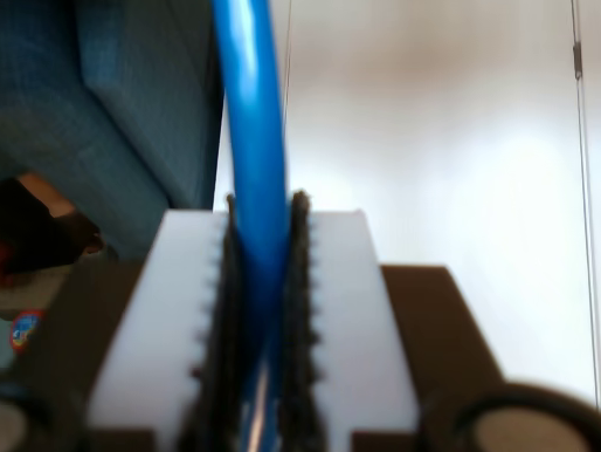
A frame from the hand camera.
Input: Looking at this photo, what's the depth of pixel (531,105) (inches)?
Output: about 71.1 in
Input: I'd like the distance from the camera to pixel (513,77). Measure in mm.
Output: about 1835 mm
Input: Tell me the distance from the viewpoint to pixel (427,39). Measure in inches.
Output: about 74.7 in
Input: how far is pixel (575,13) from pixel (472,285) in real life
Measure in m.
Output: about 0.769 m
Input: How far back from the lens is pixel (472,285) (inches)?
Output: about 66.6 in
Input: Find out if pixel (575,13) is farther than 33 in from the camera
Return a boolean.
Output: true
